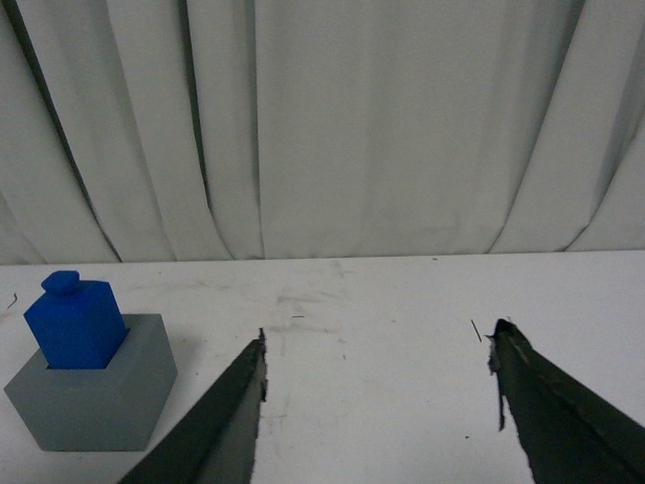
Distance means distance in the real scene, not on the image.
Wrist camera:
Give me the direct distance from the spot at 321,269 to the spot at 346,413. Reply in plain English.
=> A straight line from the spot at 321,269 to the spot at 346,413 would be 244 millimetres long.
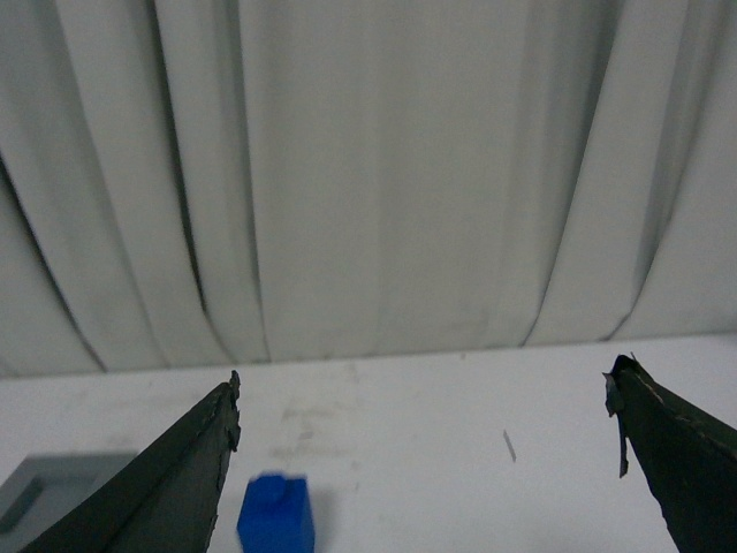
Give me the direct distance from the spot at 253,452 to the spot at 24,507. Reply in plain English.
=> A straight line from the spot at 253,452 to the spot at 24,507 would be 190 millimetres long.
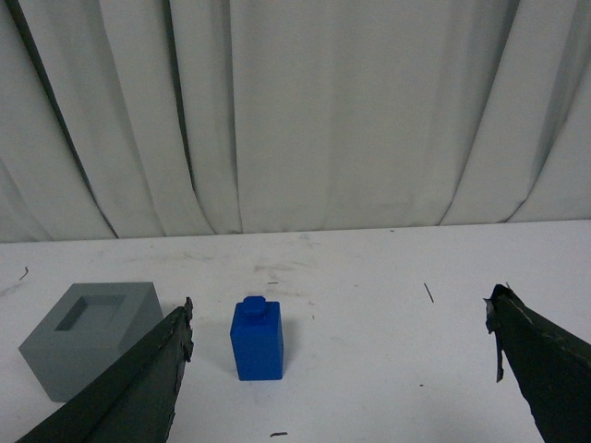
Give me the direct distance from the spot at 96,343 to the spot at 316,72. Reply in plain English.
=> A straight line from the spot at 96,343 to the spot at 316,72 would be 389 millimetres long.
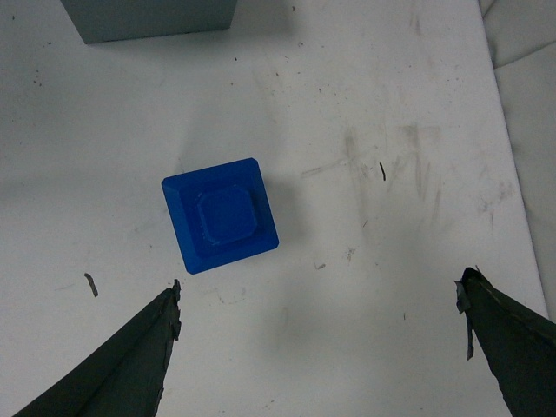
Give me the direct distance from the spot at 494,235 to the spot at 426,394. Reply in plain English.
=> A straight line from the spot at 494,235 to the spot at 426,394 would be 147 millimetres long.
